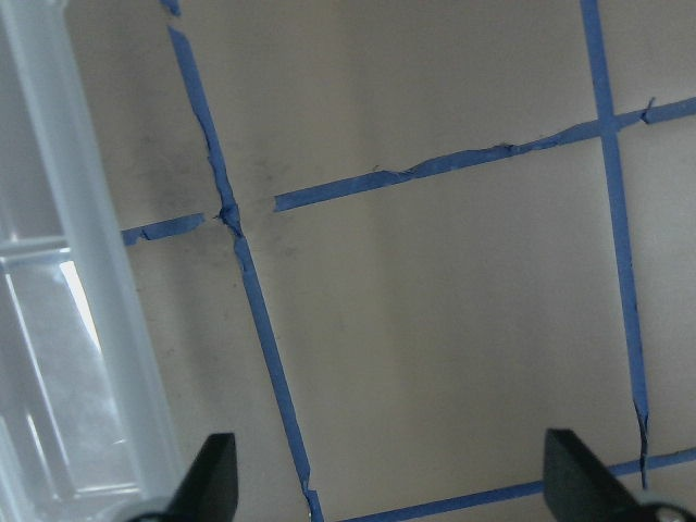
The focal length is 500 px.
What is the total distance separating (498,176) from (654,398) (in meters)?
0.193

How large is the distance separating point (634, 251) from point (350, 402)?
21.4 cm

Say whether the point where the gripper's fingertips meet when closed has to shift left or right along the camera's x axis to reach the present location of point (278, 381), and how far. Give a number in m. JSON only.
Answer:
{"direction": "left", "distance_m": 0.063}

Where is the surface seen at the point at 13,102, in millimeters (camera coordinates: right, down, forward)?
(-209, -95, 306)

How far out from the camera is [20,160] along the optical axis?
31.3 centimetres

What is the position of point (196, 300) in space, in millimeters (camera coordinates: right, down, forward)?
(-105, 29, 333)

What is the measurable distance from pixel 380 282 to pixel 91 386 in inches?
8.31

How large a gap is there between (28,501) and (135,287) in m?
0.188

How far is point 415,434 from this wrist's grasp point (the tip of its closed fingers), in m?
0.208

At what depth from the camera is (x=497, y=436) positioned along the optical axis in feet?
1.164

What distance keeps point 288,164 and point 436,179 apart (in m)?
0.093

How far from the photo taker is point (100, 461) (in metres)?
0.358

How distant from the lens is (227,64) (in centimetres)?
30.2

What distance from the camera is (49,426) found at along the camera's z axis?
35.2 centimetres

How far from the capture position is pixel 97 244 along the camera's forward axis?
1.064ft

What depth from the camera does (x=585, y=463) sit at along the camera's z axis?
12.3 cm

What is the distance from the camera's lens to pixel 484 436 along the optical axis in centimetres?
35.5

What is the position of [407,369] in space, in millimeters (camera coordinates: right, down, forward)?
(36, 76, 344)

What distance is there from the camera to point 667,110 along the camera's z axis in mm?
308

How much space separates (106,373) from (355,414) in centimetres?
17.3

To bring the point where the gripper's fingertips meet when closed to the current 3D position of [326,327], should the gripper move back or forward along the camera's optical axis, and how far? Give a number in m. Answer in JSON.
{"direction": "forward", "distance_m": 0.178}

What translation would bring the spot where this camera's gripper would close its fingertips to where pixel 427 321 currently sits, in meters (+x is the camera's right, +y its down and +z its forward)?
(0.038, -0.017, 0.177)
